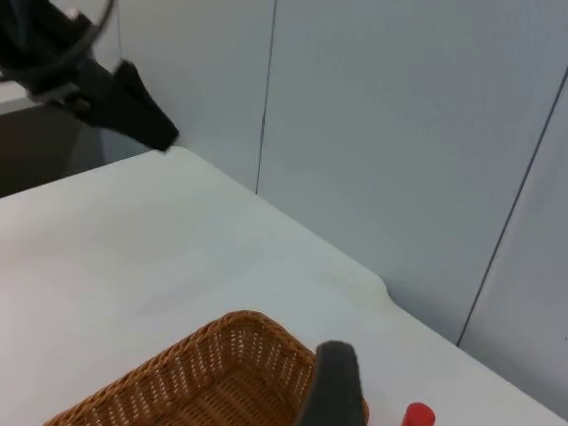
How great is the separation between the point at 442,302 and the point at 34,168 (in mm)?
1127

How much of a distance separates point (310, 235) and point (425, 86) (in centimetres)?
32.0

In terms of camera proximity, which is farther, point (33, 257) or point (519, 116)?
point (33, 257)

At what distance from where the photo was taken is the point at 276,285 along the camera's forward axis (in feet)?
2.75

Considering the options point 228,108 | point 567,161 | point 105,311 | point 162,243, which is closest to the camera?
point 567,161

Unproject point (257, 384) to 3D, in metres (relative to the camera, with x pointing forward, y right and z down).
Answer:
(0.679, -0.030, 0.195)

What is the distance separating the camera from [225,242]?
90.9cm

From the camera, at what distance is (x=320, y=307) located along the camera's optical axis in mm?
811

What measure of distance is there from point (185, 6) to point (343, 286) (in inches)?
21.13

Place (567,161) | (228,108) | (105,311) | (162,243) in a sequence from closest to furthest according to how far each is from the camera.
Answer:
(567,161) → (105,311) → (162,243) → (228,108)

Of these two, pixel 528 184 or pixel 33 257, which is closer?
pixel 528 184

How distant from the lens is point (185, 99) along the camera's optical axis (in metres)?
1.10

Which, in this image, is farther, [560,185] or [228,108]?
[228,108]

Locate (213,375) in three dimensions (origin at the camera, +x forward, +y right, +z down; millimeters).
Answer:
(675, -80, 184)

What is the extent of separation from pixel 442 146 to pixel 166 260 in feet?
1.34

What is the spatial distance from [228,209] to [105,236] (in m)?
0.20

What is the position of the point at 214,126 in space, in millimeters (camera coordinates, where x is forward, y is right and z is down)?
(1069, -124, -155)

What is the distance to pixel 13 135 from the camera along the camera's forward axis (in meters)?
1.44

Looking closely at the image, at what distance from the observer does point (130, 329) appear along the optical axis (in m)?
0.73

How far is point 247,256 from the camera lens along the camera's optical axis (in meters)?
0.89

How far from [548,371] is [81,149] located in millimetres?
1173

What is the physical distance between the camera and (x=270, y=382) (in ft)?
2.23

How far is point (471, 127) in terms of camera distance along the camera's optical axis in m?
0.70
